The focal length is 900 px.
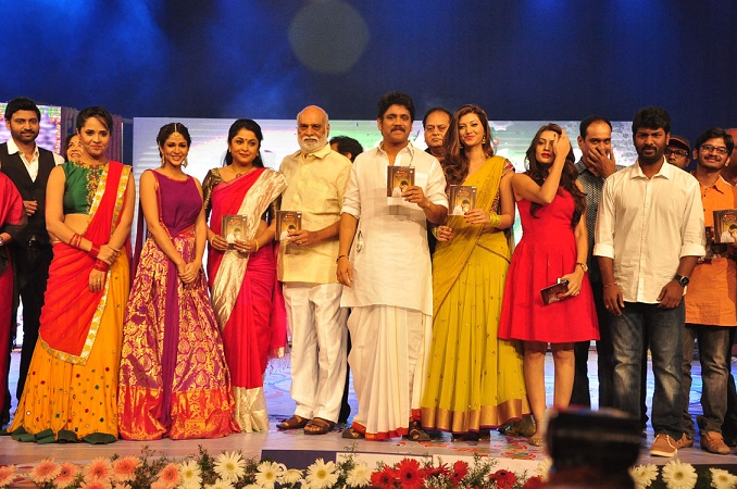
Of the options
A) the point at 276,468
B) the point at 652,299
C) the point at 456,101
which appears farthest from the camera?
the point at 456,101

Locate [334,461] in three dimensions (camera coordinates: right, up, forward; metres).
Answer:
(-0.15, -0.97, 4.04)

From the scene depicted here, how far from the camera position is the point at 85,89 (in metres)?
10.2

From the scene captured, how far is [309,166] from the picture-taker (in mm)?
5461

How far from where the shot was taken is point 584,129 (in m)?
5.39

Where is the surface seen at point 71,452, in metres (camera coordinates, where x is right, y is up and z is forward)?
(-1.54, -1.08, 4.67)

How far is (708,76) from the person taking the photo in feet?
32.6

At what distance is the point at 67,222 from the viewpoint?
5.10m

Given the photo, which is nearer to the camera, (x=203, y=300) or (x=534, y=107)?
(x=203, y=300)

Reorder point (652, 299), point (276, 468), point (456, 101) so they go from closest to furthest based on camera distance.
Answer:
point (276, 468) < point (652, 299) < point (456, 101)

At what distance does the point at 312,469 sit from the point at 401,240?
69.8 inches

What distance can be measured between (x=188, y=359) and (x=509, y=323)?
1.83m

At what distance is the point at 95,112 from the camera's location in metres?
5.09

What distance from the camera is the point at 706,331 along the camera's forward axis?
195 inches

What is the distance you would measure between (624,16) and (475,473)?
300 inches

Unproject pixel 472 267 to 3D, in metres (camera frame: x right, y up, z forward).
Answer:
(0.58, -0.13, 5.04)

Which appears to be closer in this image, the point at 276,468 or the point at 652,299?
the point at 276,468

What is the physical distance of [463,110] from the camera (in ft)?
16.7

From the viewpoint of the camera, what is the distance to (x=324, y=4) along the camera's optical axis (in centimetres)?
1018

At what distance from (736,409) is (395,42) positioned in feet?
20.8

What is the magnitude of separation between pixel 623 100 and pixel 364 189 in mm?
5854

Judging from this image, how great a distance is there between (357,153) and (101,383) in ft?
7.70
